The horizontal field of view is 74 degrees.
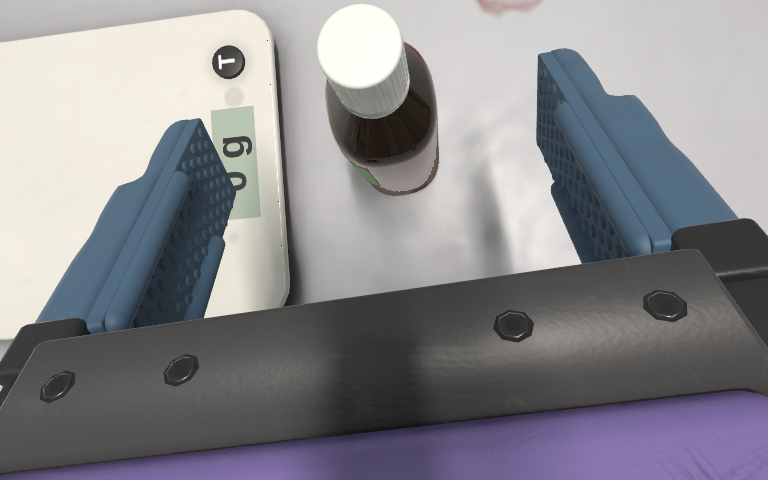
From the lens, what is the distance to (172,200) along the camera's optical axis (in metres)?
0.118

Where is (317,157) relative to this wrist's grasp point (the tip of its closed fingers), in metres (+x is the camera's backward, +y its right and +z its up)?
(-0.134, -0.034, 0.013)

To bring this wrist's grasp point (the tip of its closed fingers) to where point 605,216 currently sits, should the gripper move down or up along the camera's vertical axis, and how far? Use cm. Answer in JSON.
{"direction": "down", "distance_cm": 2.8}

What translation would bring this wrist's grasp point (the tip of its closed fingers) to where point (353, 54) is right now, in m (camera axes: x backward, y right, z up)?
(0.007, -0.005, 0.019)

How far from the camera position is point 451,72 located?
0.278m

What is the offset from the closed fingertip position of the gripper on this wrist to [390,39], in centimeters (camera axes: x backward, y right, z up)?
(0.8, 0.5, 2.3)

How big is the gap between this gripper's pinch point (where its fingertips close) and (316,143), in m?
0.141

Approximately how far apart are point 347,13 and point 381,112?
35 mm

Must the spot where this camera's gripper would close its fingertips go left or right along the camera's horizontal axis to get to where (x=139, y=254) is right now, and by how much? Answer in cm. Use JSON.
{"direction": "left", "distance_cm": 4.7}

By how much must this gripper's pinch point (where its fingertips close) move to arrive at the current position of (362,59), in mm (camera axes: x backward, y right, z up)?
(8, -3, 18)

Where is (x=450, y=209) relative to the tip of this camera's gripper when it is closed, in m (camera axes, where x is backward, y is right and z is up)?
(-0.125, 0.039, -0.016)

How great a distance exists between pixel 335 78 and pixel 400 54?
0.019 metres

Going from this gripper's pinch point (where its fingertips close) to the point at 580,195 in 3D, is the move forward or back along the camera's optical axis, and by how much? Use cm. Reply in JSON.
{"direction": "back", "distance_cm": 3.6}

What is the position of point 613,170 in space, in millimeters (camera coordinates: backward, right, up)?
(-95, 43, 13)

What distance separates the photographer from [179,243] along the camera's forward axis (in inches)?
4.84

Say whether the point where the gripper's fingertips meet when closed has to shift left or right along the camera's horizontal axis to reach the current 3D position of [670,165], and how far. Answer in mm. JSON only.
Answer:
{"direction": "right", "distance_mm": 55}

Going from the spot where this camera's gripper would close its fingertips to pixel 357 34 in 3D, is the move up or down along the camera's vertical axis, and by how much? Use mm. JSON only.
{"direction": "up", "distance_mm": 25}

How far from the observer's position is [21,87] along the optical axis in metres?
0.287

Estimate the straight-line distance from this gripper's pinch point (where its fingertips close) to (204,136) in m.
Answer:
0.048

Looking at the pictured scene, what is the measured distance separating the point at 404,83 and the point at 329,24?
0.029 metres
